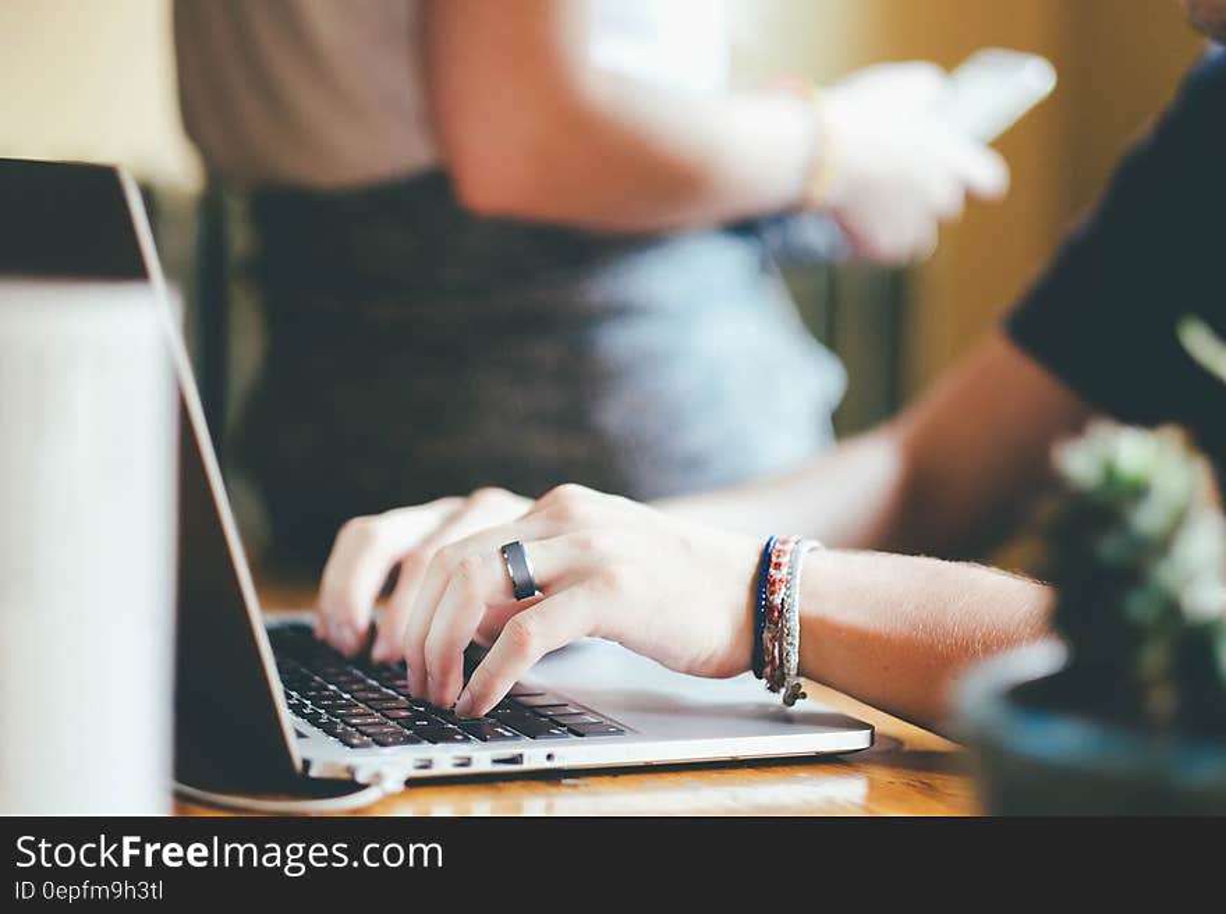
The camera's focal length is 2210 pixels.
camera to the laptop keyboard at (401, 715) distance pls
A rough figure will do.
82 centimeters
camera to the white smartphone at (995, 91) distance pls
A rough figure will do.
150 centimeters
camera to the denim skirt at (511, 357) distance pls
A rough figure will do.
131 centimeters
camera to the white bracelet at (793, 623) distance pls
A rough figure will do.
87 centimeters
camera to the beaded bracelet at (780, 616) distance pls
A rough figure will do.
87 centimeters
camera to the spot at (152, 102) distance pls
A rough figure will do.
190 centimeters
